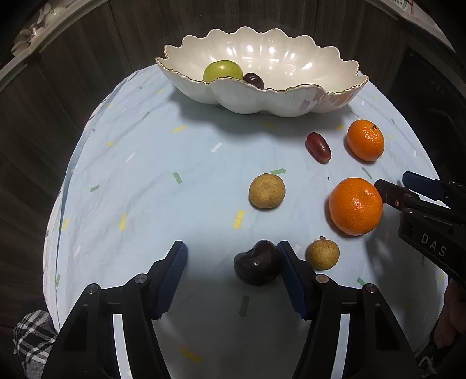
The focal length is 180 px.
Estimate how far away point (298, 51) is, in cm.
22.7
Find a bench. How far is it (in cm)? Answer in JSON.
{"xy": [145, 180], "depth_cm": 15.2}
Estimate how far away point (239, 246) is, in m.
0.124
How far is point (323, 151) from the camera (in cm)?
14.9
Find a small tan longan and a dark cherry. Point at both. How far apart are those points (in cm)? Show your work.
Small tan longan: pixel (323, 253), depth ≈ 10.2 cm
Dark cherry: pixel (258, 262), depth ≈ 9.8 cm
Difference in the image plane ≈ 4.5 cm
Depth difference = 10.2 - 9.8 = 0.4 cm
Total distance = sqrt(difference in the image plane^2 + depth difference^2) = sqrt(4.5^2 + 0.4^2) = 4.5 cm
